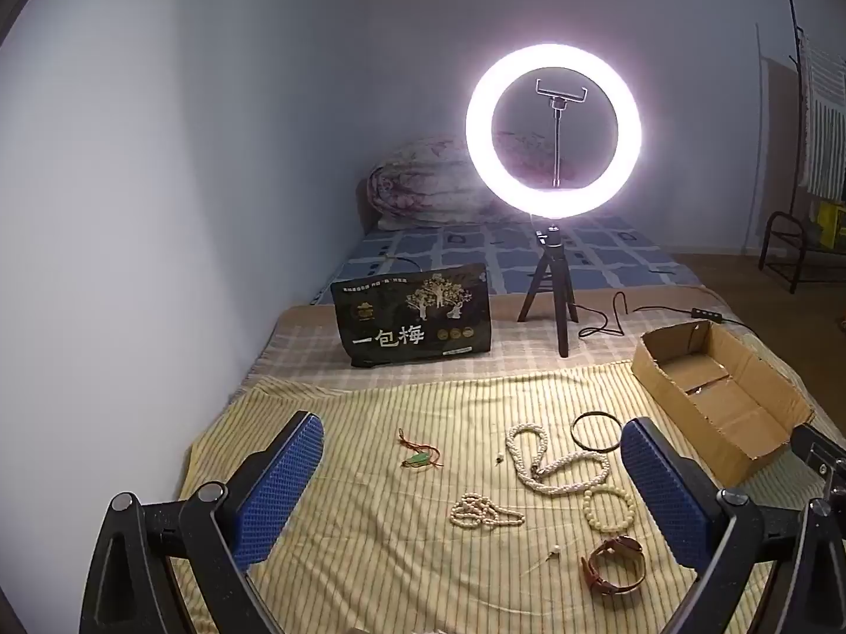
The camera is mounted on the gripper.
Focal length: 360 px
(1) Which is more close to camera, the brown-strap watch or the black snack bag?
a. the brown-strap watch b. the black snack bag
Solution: a.
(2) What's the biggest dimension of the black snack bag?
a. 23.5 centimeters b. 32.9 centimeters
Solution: a.
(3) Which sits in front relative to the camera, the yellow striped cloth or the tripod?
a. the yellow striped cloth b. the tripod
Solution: a.
